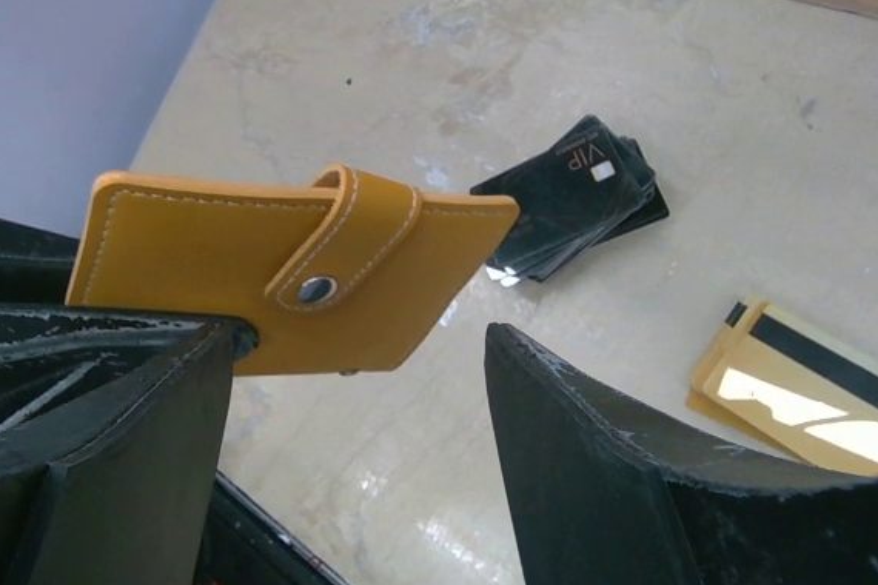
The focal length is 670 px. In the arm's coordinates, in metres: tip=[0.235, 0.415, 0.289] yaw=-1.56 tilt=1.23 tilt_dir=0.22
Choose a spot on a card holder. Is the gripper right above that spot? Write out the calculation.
Card holder: pixel (284, 267)
Going straight down, the gripper lands at: (601, 424)
Offset right in the picture: about -0.013 m
Offset up in the picture: about 0.018 m
Picture right, in the arm's axes = (cos(yaw), sin(yaw)) = (cos(-1.56), sin(-1.56)) = (0.011, -1.000)
Picture up, in the arm's axes = (-sin(yaw), cos(yaw)) = (1.000, 0.011)
Move = offset right * picture right + offset up * picture up = -0.013 * (0.011, -1.000) + 0.018 * (1.000, 0.011) = (0.018, 0.013) m
Goal = tip + move = (0.235, 0.415) + (0.018, 0.013) = (0.253, 0.428) m
Length of the move = sqrt(0.018^2 + 0.013^2) = 0.022 m
Lined up (within 0.02 m)? 0.022 >= 0.02, so no
